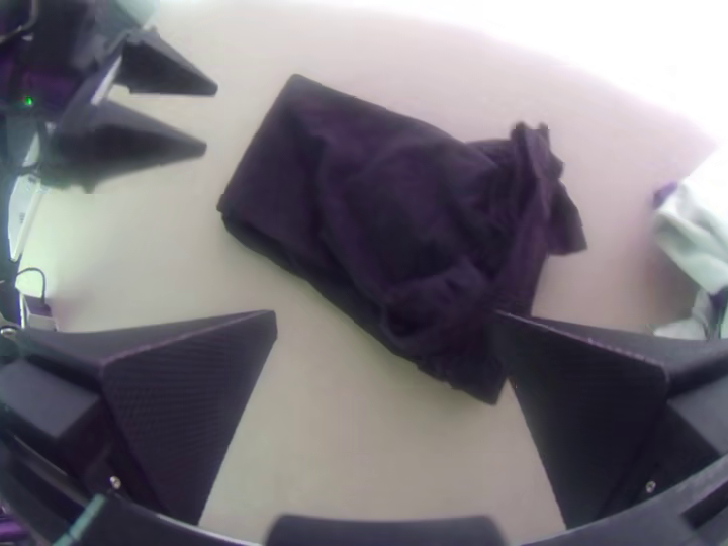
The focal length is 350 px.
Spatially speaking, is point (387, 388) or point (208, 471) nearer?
point (208, 471)

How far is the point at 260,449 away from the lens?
0.971 feet

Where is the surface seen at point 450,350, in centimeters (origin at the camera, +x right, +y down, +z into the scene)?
(5.7, 5.3, 22.6)

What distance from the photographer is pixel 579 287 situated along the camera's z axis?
0.246 meters

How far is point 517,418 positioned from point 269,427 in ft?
0.715

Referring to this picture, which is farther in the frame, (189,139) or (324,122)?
(324,122)

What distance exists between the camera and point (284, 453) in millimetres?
290

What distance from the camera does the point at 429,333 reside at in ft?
0.738

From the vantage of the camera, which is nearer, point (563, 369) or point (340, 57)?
point (563, 369)

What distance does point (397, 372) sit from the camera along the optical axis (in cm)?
27.6

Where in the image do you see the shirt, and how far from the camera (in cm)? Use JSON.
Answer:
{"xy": [397, 212], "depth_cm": 24.7}

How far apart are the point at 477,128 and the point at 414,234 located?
0.437 ft

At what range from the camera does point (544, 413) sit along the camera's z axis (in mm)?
76

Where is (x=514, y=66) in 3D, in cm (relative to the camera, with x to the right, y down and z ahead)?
(15.3, -21.0, 28.6)

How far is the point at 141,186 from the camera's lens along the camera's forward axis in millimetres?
393

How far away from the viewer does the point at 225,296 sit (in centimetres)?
32.7

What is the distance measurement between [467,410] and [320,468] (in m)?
0.142

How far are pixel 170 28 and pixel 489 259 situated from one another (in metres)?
0.689
